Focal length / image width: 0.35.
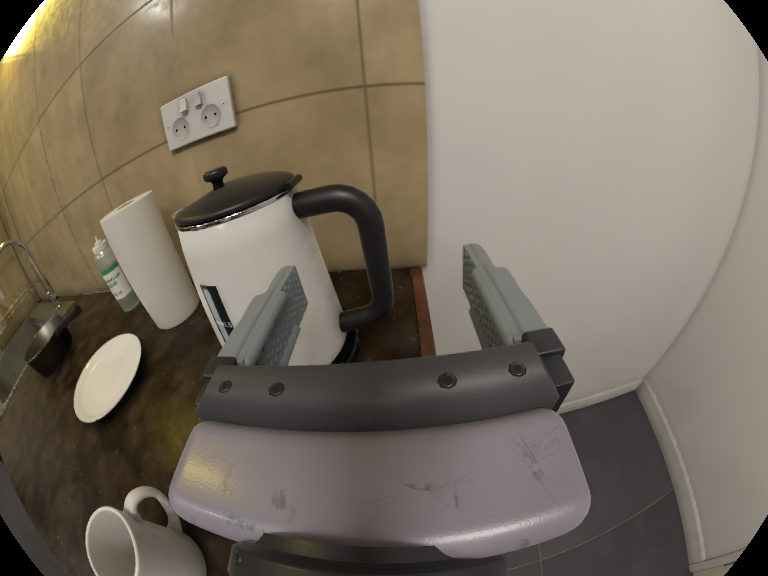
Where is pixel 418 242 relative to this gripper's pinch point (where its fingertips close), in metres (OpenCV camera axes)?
(0.060, -0.069, 0.288)

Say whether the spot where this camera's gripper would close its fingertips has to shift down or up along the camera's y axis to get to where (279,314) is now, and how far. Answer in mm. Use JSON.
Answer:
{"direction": "down", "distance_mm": 20}

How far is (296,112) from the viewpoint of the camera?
1.014 ft

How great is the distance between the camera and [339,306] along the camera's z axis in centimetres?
30.3

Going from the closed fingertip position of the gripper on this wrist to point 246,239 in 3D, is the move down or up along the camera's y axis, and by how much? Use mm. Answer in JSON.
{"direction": "up", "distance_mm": 29}

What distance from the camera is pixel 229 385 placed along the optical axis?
6.4 centimetres

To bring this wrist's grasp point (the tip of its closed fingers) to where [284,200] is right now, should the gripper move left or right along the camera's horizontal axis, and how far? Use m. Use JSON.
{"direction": "left", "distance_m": 0.077}

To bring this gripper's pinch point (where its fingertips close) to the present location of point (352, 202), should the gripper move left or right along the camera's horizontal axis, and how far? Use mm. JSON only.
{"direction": "left", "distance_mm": 23}

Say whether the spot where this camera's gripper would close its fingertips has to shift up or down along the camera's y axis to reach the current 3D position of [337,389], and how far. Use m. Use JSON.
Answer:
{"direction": "down", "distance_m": 0.032}

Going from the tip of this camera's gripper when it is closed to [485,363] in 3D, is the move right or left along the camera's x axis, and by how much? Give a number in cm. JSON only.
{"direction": "right", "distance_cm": 2.7}

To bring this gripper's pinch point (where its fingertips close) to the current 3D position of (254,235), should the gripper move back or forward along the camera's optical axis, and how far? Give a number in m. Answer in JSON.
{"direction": "forward", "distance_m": 0.027}

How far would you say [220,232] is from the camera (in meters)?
0.167

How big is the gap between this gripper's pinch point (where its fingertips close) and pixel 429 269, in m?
0.343

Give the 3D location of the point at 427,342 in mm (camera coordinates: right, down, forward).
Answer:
(56, 70, 337)

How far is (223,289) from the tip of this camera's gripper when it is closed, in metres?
0.132

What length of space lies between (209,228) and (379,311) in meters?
0.179

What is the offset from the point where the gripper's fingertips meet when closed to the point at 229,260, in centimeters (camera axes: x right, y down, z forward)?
(-11.4, -1.4, 2.5)

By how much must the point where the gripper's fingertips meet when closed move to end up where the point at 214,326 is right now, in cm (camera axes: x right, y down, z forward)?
(-16.3, 4.5, 7.1)

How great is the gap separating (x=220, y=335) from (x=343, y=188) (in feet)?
0.592
